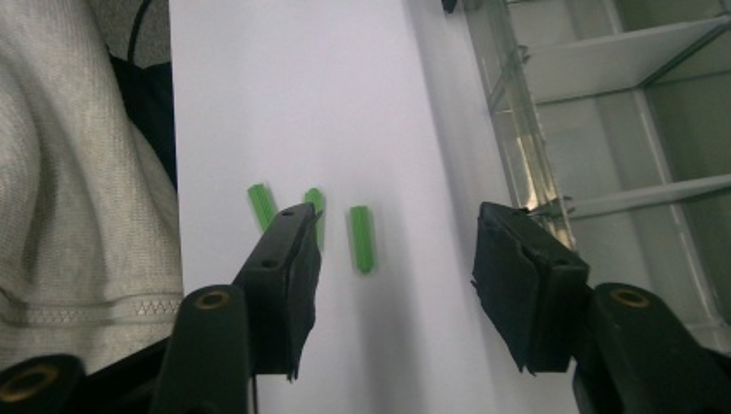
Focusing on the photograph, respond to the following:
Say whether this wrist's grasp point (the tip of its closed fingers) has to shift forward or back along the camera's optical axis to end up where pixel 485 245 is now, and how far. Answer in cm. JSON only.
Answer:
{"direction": "back", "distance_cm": 1.8}

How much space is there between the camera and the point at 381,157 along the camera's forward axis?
0.154 meters

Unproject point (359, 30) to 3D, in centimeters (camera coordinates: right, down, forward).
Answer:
(-0.2, -7.8, 16.5)

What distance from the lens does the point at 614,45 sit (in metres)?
0.117

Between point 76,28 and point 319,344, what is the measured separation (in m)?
0.206

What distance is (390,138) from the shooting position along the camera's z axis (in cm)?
15.5

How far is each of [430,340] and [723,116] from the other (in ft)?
0.400

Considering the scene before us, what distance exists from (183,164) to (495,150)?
13.0 centimetres

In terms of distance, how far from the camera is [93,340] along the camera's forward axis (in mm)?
170

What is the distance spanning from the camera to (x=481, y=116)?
155 millimetres

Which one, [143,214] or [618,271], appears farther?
[143,214]

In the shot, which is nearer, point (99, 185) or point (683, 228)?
point (683, 228)

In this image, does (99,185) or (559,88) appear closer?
(559,88)

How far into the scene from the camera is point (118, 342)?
0.159 m

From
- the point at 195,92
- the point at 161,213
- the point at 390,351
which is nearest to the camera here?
the point at 390,351

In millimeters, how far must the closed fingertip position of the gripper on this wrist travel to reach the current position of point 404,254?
37

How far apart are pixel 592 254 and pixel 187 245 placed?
0.521ft

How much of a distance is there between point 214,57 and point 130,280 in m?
0.106

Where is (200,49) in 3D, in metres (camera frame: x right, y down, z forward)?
(-0.073, -0.071, 0.167)

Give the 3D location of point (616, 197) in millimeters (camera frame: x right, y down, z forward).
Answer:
(78, -3, 115)

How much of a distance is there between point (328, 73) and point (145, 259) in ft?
0.382

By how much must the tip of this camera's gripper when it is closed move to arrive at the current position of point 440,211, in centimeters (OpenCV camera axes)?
(2.1, -0.5, 3.6)

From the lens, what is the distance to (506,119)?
153 millimetres

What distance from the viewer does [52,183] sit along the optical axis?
0.191 meters

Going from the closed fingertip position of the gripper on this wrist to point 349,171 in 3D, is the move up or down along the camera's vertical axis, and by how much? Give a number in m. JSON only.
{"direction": "up", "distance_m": 0.021}

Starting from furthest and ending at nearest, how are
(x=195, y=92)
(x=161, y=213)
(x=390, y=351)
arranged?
(x=161, y=213) > (x=195, y=92) > (x=390, y=351)

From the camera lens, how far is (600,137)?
15.0 cm
